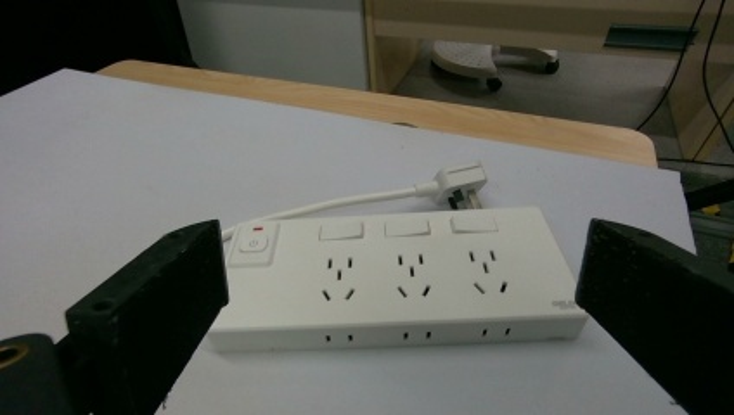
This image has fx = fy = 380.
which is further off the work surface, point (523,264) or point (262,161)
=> point (523,264)
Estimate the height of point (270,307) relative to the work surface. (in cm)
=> 2.4 cm
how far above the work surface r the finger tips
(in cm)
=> 12.6 cm
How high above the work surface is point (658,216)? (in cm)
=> 0.0 cm
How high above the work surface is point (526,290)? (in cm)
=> 2.4 cm
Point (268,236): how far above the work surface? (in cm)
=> 2.7 cm
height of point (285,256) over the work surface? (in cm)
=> 2.5 cm
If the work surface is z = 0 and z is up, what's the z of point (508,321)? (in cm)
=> 2.0 cm
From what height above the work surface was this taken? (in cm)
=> 20.8 cm
